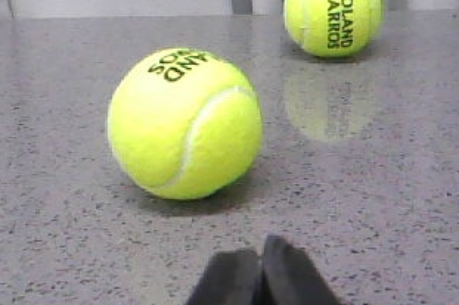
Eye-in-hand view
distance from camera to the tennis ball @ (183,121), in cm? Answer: The tennis ball @ (183,121) sits about 29.5 cm away.
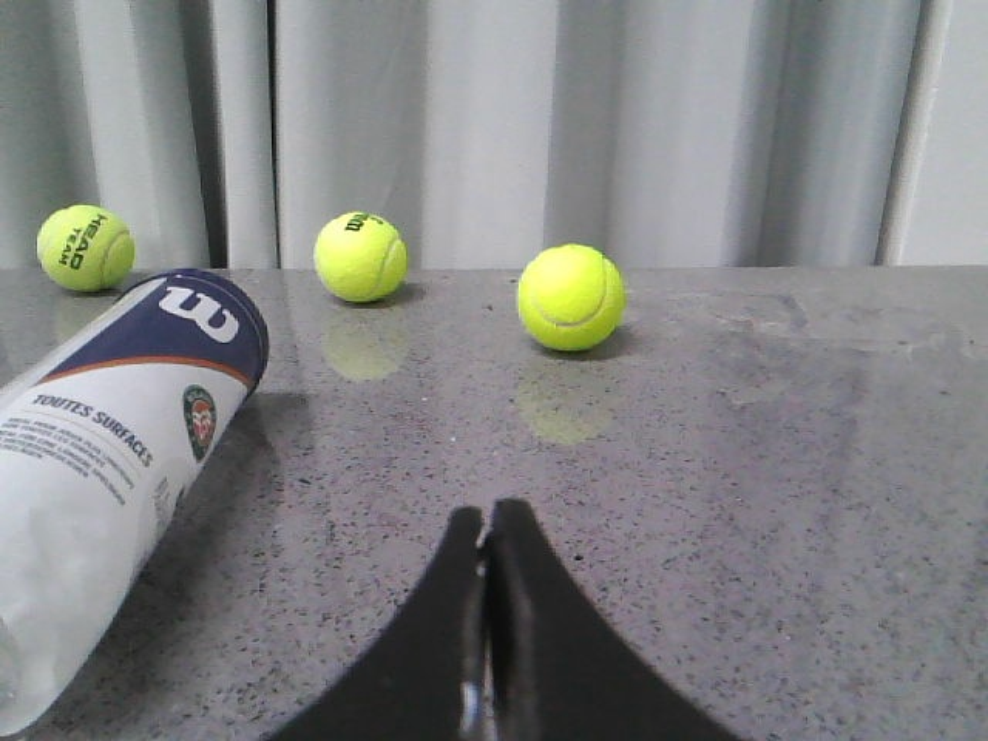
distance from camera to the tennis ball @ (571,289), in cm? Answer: The tennis ball @ (571,289) sits about 44.5 cm away.
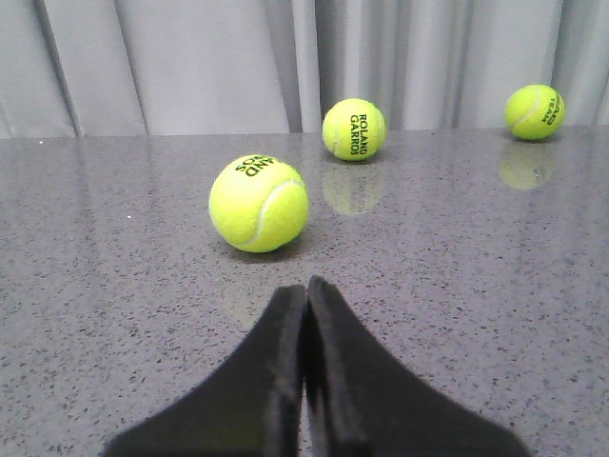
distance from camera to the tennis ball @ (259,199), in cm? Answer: The tennis ball @ (259,199) sits about 29.5 cm away.
